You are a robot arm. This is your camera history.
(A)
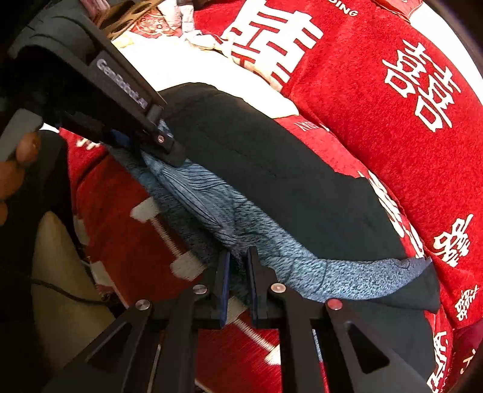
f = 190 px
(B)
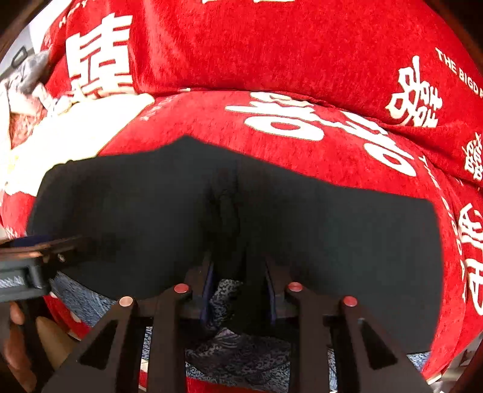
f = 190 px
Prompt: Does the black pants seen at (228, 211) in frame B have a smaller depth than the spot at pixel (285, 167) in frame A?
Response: Yes.

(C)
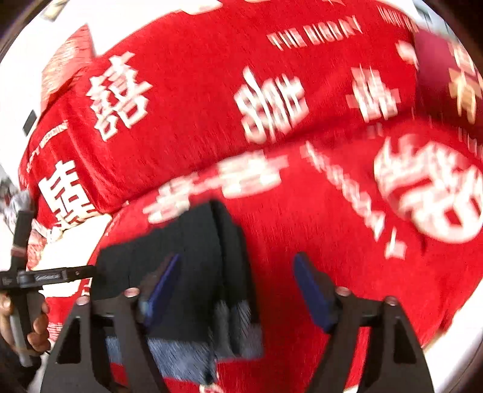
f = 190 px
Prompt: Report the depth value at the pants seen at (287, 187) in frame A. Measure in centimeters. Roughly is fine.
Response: 16cm.

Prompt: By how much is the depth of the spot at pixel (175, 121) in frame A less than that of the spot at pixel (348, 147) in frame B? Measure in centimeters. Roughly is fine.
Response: 6cm.

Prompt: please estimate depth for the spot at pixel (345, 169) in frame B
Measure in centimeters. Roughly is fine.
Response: 21cm.

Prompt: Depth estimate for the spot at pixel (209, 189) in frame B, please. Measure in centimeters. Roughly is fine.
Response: 15cm.

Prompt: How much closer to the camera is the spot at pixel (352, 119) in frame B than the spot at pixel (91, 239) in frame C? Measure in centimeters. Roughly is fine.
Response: 19cm.

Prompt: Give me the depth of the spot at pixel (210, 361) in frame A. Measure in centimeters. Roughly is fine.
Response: 11cm.

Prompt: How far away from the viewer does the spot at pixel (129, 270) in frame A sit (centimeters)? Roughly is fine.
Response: 14cm.

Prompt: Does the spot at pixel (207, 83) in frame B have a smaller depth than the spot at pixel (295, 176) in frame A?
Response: No.

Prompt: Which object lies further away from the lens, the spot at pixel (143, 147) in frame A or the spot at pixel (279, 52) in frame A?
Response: The spot at pixel (279, 52) in frame A.

